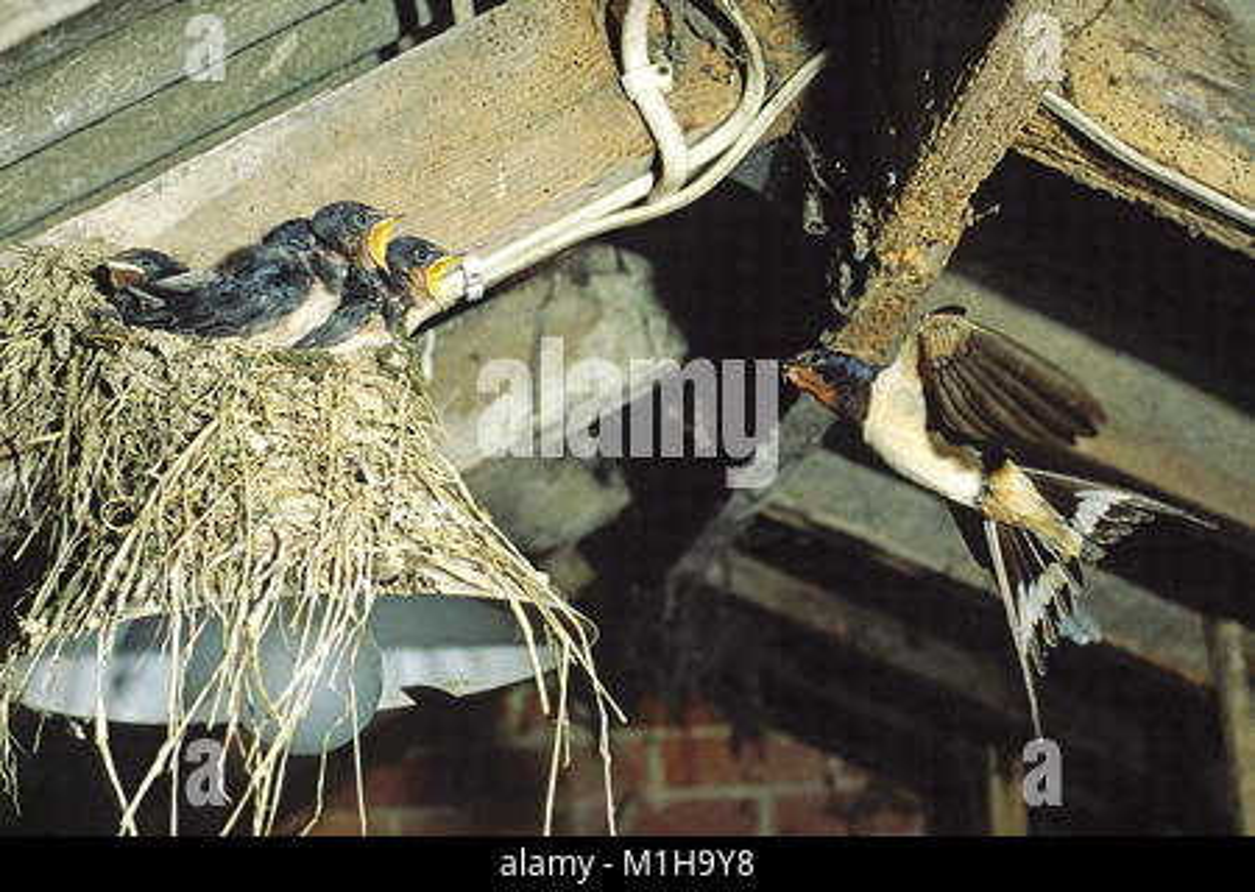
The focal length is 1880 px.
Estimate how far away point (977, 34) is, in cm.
70.6
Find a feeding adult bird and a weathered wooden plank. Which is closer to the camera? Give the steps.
Feeding adult bird: at (980, 469), depth ≈ 88.9 cm
Weathered wooden plank: at (949, 558), depth ≈ 125.7 cm
Comparison: 88.9 < 125.7
Answer: feeding adult bird
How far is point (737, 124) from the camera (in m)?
0.788
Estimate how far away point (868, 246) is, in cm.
80.0
